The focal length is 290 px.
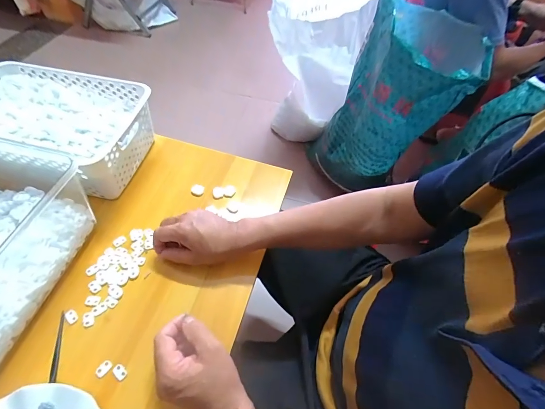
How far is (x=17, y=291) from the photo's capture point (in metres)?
0.38

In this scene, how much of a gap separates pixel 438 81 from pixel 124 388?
2.701ft

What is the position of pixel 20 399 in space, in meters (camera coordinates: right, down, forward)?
(-0.290, 0.224, 0.338)

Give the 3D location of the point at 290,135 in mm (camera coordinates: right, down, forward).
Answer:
(78, -308, 1302)

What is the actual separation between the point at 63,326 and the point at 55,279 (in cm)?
6.5

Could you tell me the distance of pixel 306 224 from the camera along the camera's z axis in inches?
16.89

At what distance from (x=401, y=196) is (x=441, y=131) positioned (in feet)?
3.62

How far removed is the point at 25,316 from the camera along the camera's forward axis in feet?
1.25

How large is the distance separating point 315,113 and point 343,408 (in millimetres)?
968

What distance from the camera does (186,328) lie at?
0.35 metres

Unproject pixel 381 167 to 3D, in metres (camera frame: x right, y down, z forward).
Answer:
(0.345, -0.118, 0.931)

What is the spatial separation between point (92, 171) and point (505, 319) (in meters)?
0.52

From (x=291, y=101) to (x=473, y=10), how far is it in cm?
62.3

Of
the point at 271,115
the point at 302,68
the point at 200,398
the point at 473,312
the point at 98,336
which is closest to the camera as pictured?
the point at 473,312

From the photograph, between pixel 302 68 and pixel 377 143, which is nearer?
pixel 377 143

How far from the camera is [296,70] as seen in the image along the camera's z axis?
1001 mm

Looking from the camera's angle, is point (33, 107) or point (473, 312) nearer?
point (473, 312)

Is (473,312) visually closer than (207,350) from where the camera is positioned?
Yes

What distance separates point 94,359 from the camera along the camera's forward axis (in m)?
0.38

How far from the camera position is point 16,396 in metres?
0.34

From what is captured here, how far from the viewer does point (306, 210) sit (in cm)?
43.2

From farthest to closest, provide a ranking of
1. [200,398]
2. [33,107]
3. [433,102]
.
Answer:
[433,102] > [33,107] > [200,398]

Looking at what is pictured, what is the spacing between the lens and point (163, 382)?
313mm
